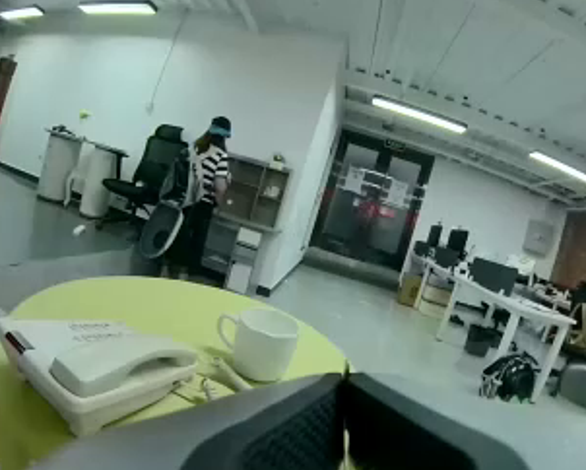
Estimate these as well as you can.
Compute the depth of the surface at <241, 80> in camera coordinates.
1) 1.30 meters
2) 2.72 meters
2
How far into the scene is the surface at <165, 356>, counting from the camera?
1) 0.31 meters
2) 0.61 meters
1
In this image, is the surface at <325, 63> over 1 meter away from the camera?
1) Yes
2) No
1
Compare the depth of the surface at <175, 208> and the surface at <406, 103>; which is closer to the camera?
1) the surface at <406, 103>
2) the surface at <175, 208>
2
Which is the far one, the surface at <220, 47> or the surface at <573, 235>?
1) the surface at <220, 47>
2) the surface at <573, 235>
2
